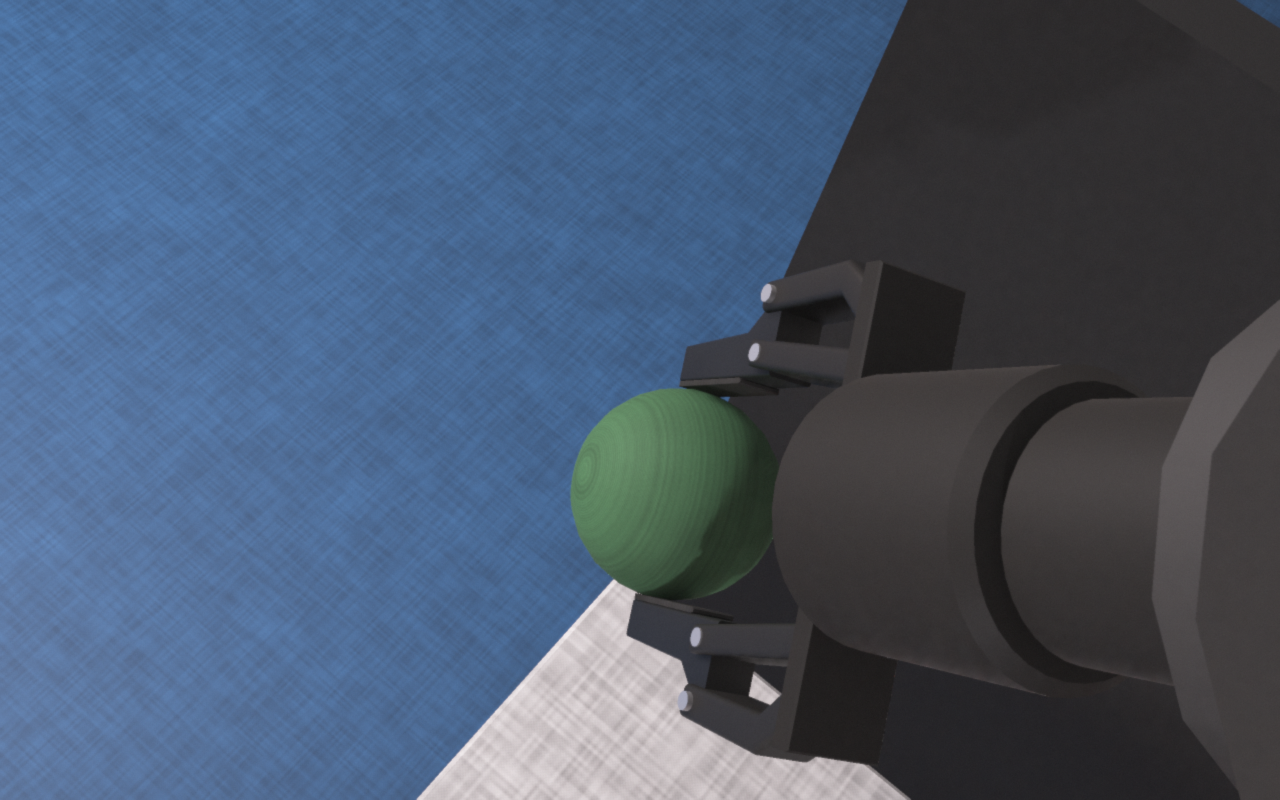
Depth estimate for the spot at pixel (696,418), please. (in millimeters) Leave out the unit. 348
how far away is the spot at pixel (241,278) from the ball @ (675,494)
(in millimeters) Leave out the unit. 1107
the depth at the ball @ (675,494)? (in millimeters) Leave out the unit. 339
